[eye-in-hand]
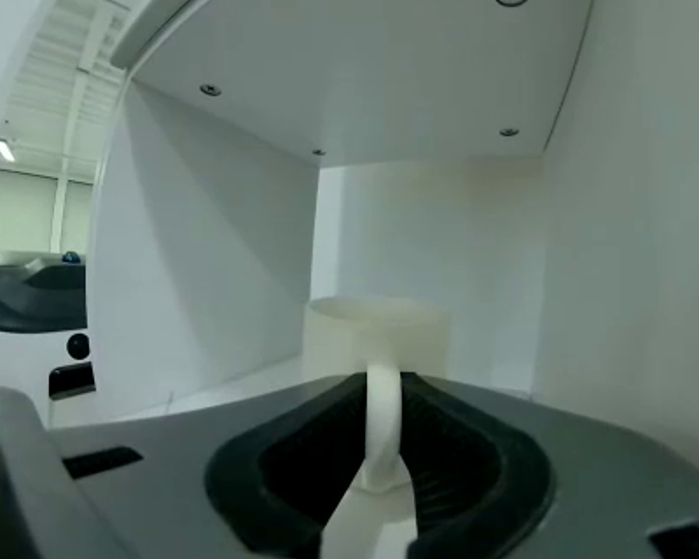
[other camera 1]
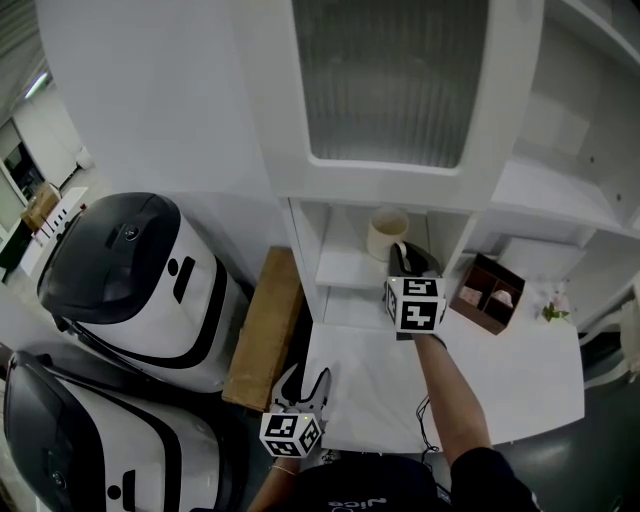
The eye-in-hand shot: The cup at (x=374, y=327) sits 12.1 cm from the camera.
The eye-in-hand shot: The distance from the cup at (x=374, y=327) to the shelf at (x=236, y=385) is 17.7 cm.
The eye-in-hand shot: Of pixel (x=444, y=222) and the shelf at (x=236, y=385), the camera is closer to the shelf at (x=236, y=385).
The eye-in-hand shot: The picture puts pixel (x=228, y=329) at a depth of 23.0 cm.
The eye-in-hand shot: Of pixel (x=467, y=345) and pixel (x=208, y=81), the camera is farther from pixel (x=467, y=345).
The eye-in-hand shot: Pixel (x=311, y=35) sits 9.8 cm from the camera.
